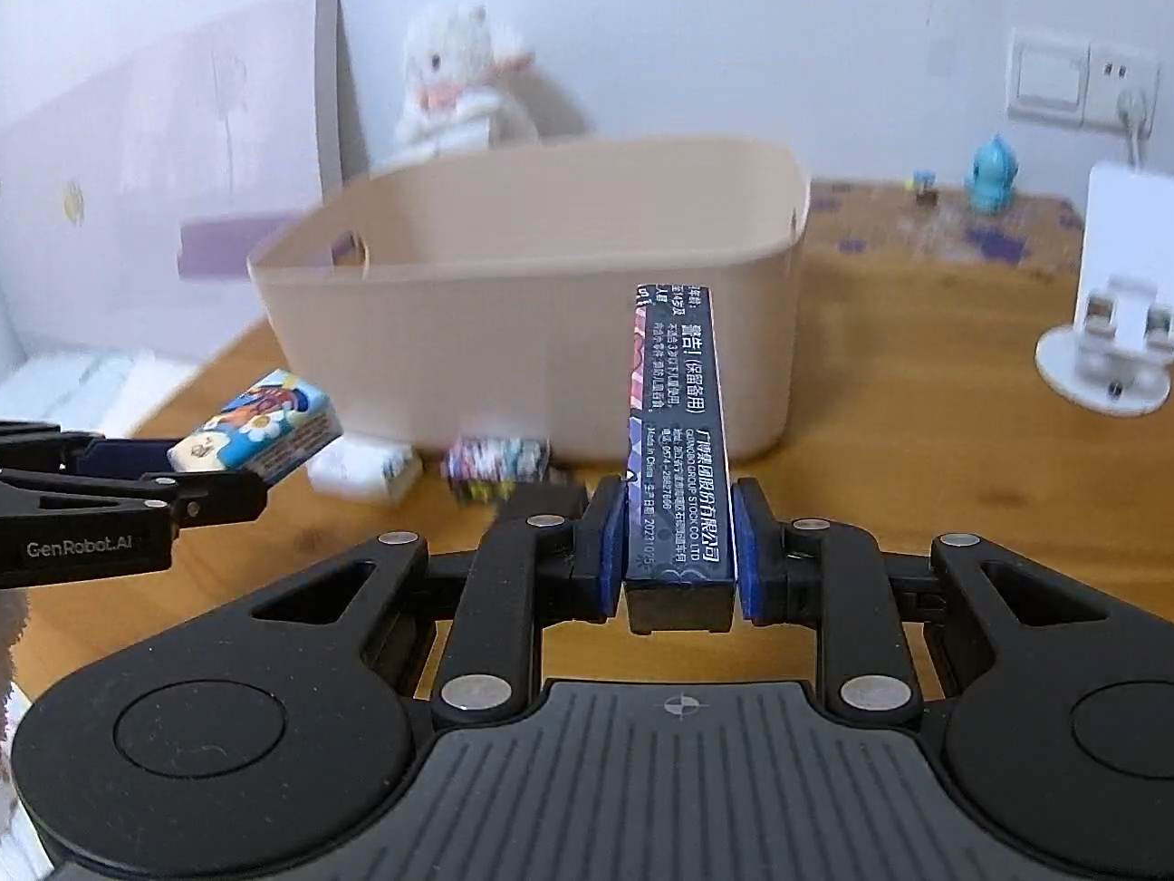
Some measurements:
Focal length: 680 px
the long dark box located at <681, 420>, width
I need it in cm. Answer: Roughly 1.8cm
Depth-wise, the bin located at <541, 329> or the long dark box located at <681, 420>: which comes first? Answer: The long dark box
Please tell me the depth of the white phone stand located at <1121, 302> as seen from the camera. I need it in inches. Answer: Roughly 12.1in
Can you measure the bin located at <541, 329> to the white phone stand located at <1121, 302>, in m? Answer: Roughly 0.295m
